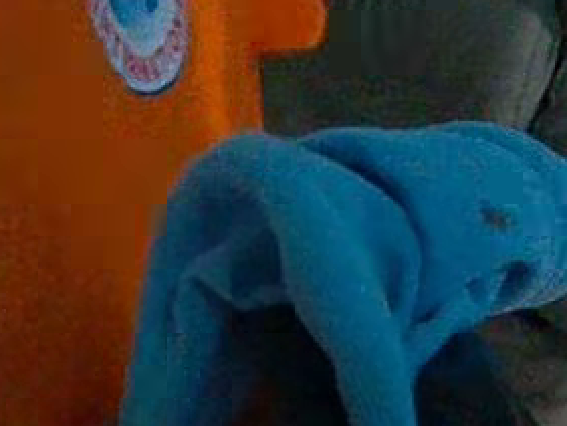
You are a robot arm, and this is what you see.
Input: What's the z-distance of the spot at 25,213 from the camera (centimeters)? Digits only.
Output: 14.1
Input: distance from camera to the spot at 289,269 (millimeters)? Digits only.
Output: 72
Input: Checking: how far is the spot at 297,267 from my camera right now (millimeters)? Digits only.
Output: 70
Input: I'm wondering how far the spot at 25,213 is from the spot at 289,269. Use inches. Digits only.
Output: 3.2
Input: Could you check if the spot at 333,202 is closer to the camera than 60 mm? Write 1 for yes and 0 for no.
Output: 0
